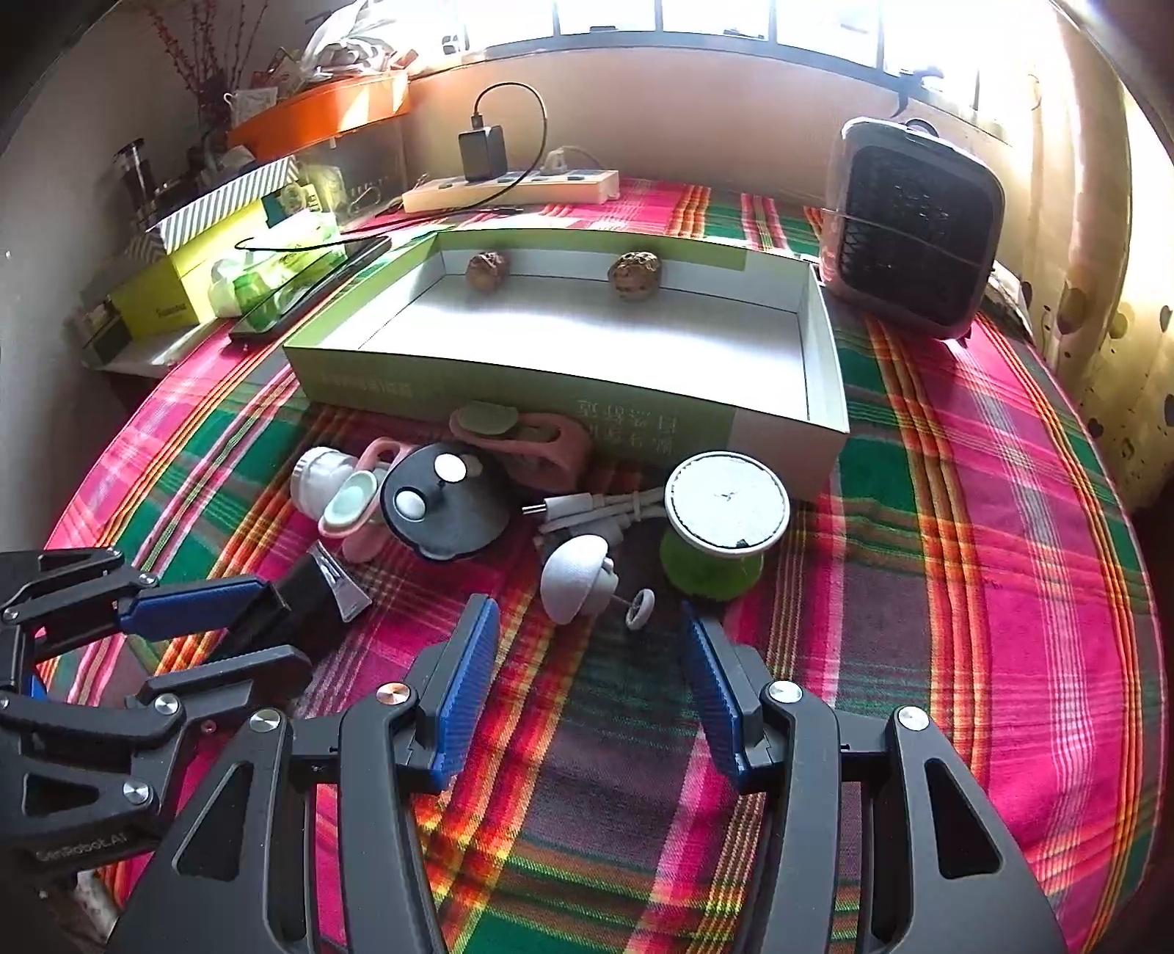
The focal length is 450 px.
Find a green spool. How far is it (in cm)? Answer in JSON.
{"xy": [723, 528], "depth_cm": 10.9}
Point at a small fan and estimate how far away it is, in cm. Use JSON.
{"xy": [914, 227], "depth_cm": 17.5}
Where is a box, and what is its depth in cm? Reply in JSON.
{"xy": [513, 381], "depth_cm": 14.9}
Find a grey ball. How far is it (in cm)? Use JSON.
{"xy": [576, 576], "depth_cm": 11.3}
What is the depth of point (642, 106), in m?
0.411
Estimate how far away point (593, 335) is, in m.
0.218
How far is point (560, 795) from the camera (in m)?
0.097
